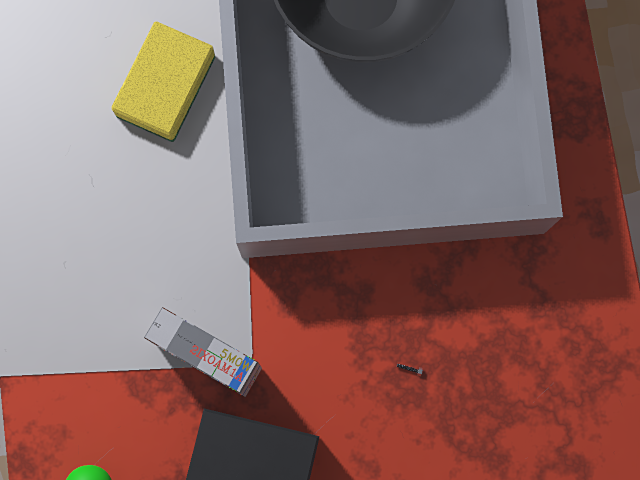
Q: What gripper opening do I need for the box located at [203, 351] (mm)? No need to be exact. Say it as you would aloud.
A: Twenty-eight millimetres
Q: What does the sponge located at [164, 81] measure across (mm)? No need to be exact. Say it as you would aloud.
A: Sixty millimetres
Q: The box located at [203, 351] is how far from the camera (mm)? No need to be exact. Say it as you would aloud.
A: Eight hundred eighty-three millimetres
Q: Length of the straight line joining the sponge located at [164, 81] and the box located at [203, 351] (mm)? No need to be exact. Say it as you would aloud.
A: Two hundred forty-three millimetres
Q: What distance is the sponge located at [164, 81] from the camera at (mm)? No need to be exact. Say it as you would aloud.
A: Nine hundred seventy-two millimetres
